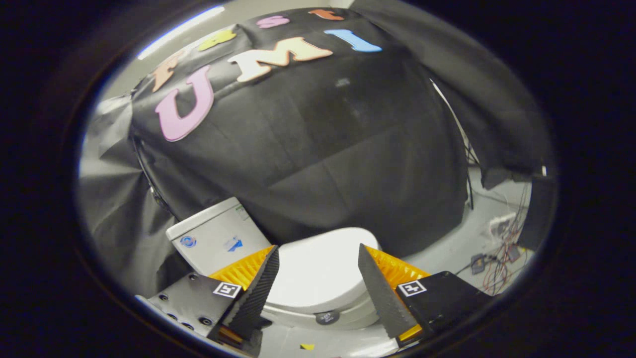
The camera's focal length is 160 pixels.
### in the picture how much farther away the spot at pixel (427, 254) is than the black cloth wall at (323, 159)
The additional distance from the camera to the spot at pixel (427, 254), beyond the black cloth wall at (323, 159), is 13.8 cm.

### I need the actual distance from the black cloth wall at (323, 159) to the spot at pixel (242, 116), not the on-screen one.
The black cloth wall at (323, 159) and the spot at pixel (242, 116) sit about 27.4 cm from each other.

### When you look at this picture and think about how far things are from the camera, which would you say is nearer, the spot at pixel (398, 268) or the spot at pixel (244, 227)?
In this photo, of the spot at pixel (398, 268) and the spot at pixel (244, 227), the one closer to the camera is the spot at pixel (398, 268).

